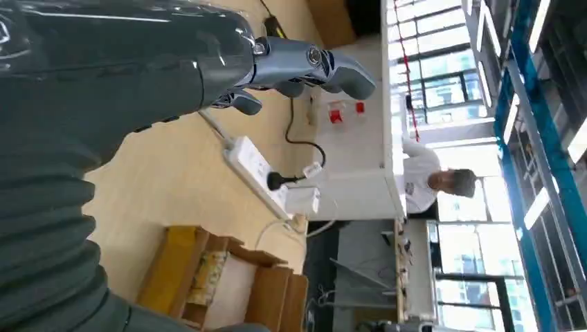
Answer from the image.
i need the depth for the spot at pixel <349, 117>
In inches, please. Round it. 31 in
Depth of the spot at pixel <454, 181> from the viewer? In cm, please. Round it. 180 cm
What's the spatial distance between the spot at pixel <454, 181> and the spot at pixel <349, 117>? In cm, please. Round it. 133 cm
